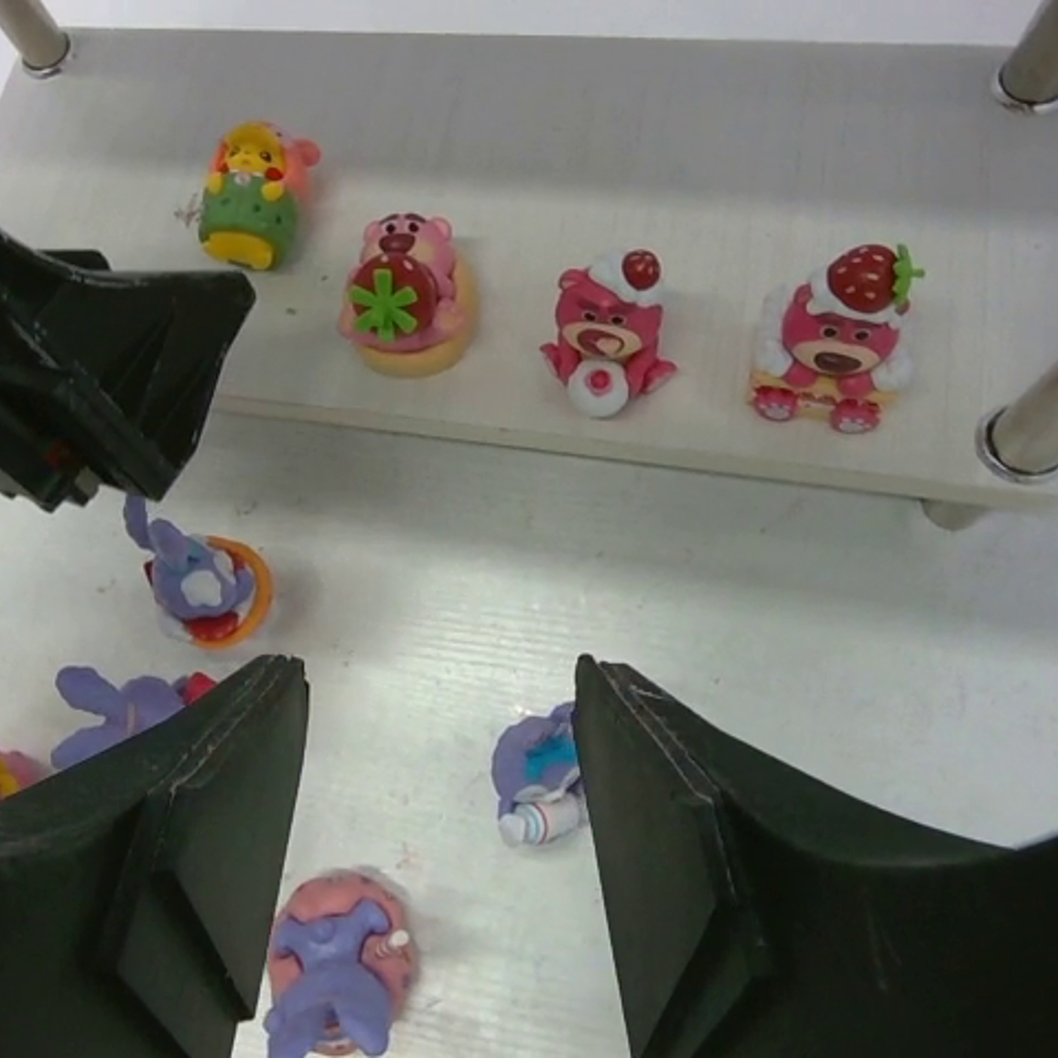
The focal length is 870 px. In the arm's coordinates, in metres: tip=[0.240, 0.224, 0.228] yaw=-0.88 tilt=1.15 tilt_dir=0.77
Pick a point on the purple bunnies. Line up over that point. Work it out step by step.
Purple bunnies: pixel (199, 583)
Where the gripper would land: (523, 716)
Offset right in the picture ≈ -0.117 m
Offset up in the picture ≈ 0.046 m
Picture right, in the arm's axes = (cos(yaw), sin(yaw)) = (cos(-0.88), sin(-0.88)) = (0.637, -0.771)
Picture up, in the arm's axes = (-sin(yaw), cos(yaw)) = (0.771, 0.637)
Move = offset right · picture right + offset up · picture up = -0.117 · (0.637, -0.771) + 0.046 · (0.771, 0.637) = (-0.039, 0.120) m
Target = tip + move = (0.240, 0.224) + (-0.039, 0.120) = (0.201, 0.344) m
Distance to move = √((-0.039)² + 0.120²) = 0.126 m
Lined up before moving (within 0.02 m)? 0.126 ≥ 0.02, so no
